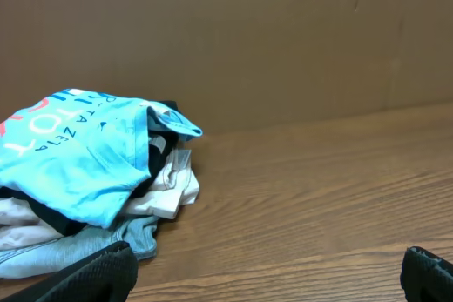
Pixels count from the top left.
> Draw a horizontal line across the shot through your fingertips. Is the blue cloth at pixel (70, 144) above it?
Yes.
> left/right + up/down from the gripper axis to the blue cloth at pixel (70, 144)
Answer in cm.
Left: 24.7 cm, then down: 6.6 cm.
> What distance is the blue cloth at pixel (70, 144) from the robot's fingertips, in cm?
35.7 cm.
